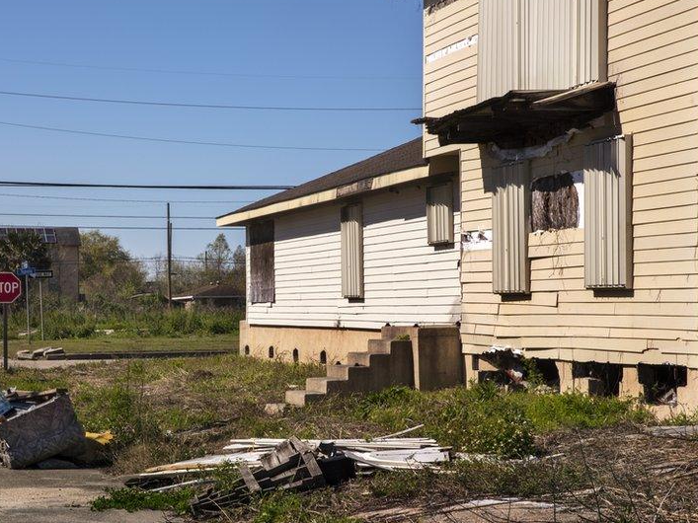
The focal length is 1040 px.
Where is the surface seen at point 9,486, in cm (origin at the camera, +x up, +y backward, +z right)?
(-247, -1129, -371)

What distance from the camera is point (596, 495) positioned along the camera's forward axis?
7662mm

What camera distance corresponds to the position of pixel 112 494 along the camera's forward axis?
10.3 meters

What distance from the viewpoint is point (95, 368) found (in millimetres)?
28032

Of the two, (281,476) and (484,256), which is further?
(484,256)

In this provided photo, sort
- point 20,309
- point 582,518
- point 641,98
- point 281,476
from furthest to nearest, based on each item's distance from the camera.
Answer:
point 20,309 > point 641,98 > point 281,476 > point 582,518

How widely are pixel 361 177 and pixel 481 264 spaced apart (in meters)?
5.48

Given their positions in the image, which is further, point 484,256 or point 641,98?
point 484,256

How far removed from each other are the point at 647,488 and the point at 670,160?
570 centimetres

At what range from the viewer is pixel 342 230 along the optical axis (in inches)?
896

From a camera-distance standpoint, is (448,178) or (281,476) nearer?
(281,476)

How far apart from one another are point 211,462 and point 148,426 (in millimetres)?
2652

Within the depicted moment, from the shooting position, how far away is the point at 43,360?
110 ft

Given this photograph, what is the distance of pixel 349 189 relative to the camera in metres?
21.4

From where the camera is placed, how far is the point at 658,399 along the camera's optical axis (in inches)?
518

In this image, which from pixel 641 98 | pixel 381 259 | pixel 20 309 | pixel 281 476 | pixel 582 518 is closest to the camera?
pixel 582 518

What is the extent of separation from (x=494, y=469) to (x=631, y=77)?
611cm

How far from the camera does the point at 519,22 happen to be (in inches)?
592

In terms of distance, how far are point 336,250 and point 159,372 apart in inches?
195

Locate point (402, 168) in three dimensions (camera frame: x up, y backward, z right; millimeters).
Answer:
(1710, -19212, 975)

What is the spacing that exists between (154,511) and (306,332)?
15.1 metres

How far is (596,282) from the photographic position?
45.2 feet

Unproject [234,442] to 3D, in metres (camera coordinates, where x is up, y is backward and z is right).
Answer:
(-2.13, -12.23, -1.34)
